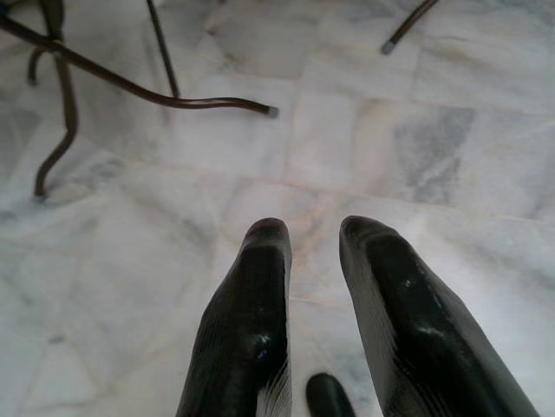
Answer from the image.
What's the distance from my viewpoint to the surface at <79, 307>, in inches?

31.2

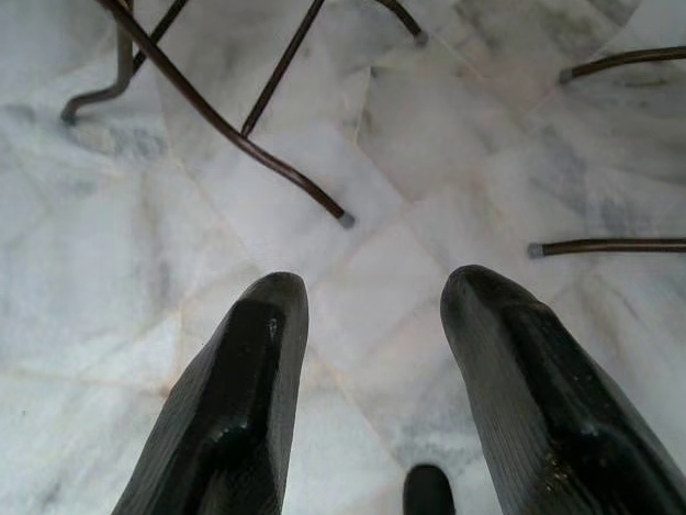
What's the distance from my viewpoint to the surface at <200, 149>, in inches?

35.4

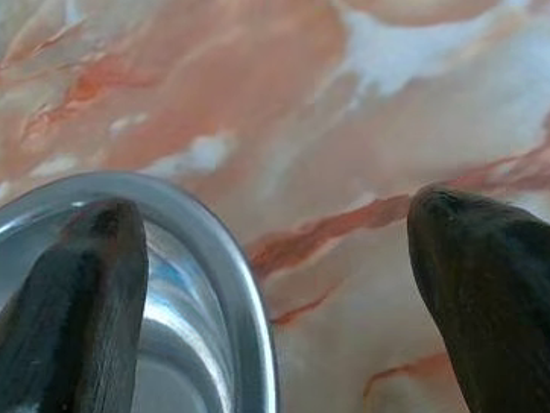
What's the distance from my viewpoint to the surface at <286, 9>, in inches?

8.6

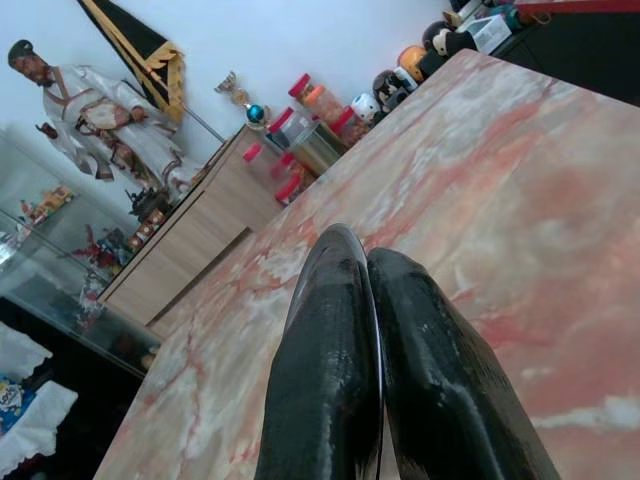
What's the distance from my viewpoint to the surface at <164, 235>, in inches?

45.2

